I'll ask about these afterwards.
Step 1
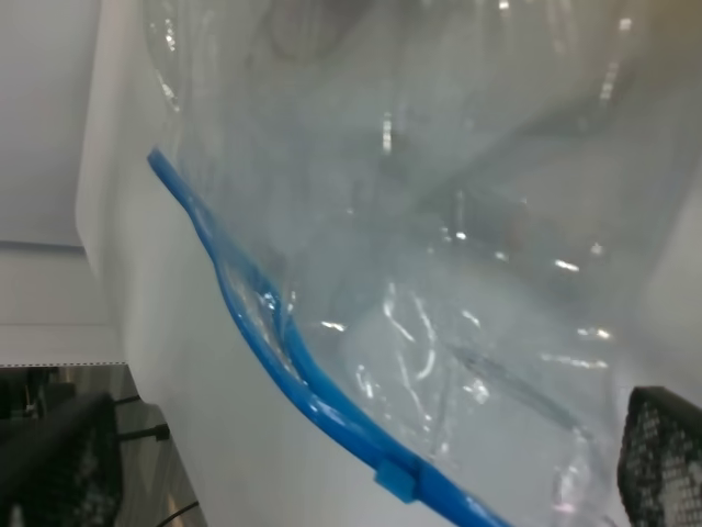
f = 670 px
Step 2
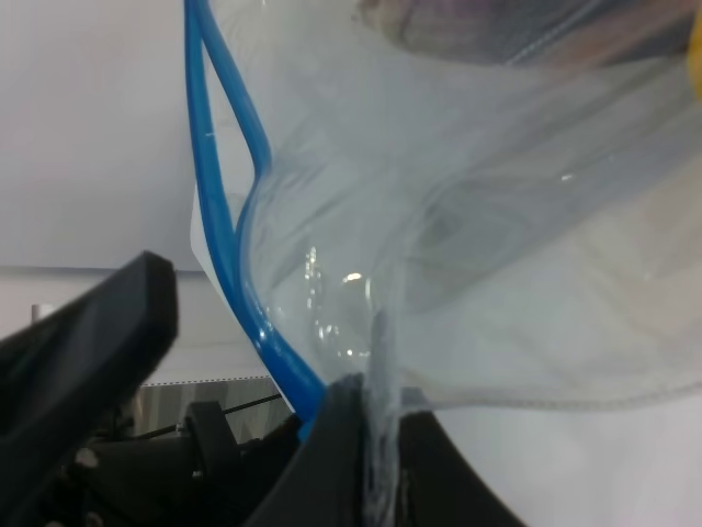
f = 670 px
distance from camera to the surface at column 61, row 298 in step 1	1327mm.
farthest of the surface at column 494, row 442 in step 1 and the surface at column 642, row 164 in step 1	The surface at column 494, row 442 in step 1.
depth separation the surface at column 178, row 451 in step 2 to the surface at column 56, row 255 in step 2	331mm.
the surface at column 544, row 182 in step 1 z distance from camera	193mm.
